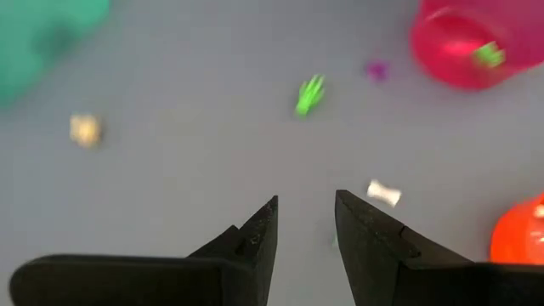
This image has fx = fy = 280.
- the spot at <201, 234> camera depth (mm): 211
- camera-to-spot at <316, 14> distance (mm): 285
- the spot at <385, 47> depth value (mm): 271
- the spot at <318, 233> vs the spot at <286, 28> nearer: spot at <318, 233>
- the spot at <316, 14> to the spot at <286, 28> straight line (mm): 37
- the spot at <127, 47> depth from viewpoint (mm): 272
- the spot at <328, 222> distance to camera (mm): 214
